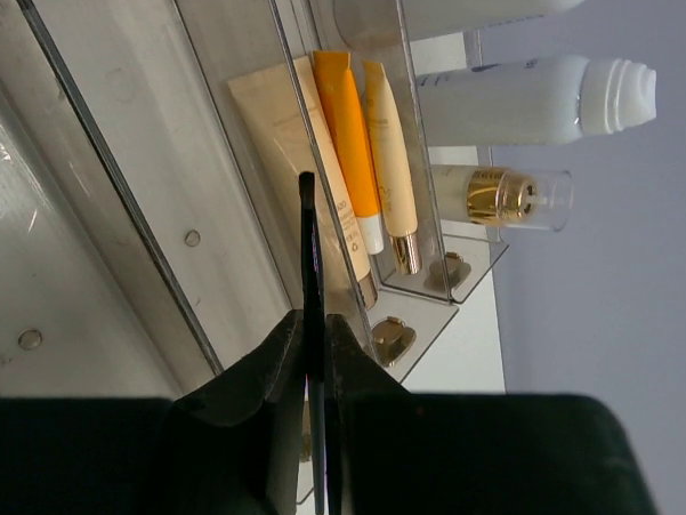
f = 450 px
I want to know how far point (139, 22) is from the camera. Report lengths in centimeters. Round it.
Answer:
18cm
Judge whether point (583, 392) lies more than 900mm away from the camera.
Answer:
no
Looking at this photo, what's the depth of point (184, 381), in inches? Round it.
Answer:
9in
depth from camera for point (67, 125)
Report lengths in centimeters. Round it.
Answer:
16cm
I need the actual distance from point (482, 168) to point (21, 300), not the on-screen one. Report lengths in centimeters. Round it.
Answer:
24cm
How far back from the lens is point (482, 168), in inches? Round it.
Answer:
11in
